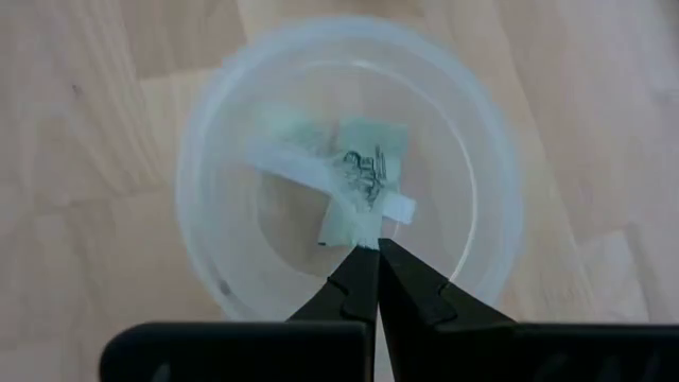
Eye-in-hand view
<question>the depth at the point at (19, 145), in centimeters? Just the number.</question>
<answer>12.8</answer>
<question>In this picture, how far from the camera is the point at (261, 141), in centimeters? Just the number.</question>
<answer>15.1</answer>
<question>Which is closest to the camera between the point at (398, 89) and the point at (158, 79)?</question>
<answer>point at (158, 79)</answer>
